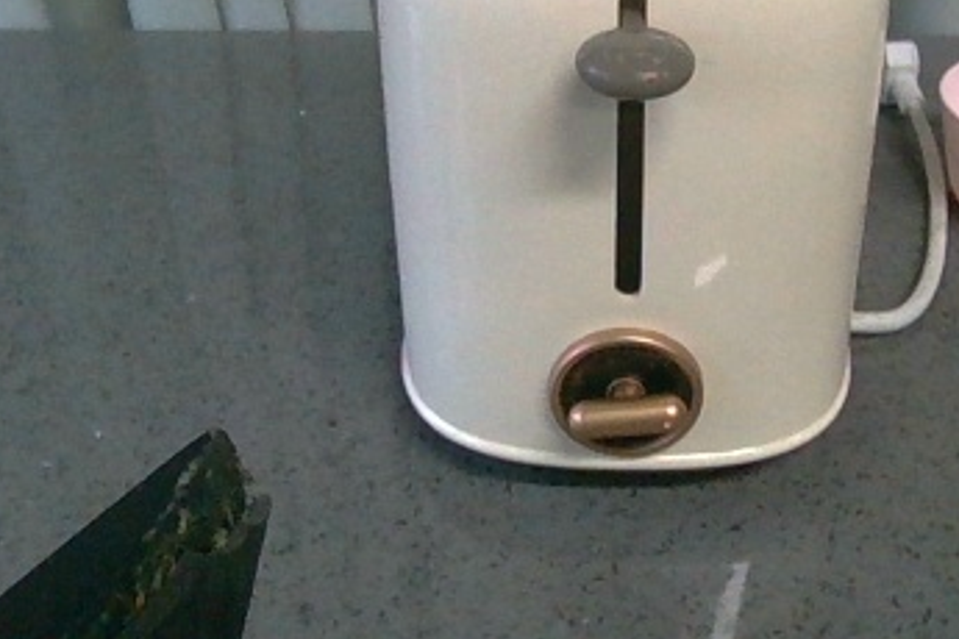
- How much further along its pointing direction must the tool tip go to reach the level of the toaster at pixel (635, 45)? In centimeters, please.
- 13.4cm ahead.
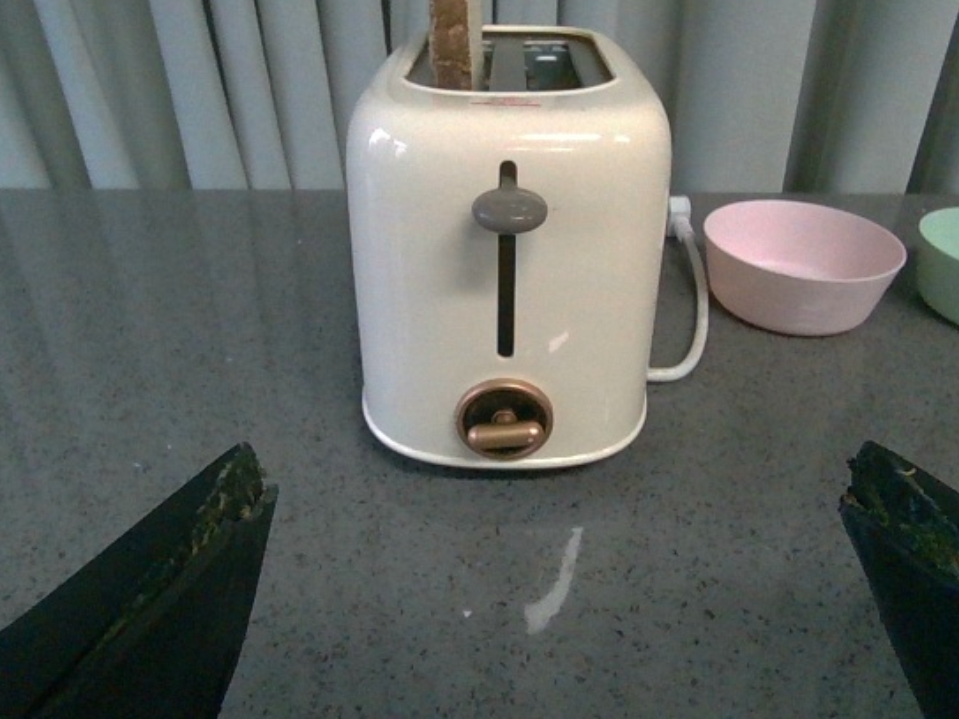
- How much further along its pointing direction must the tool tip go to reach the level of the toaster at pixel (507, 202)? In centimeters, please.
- 13.2cm ahead.
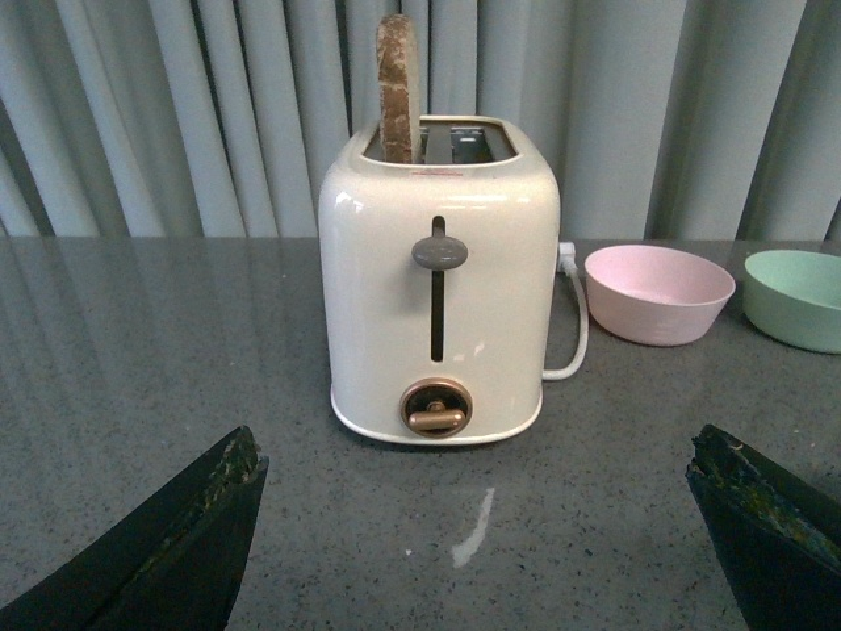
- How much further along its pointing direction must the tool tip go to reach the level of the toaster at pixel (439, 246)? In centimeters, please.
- 13.3cm ahead.
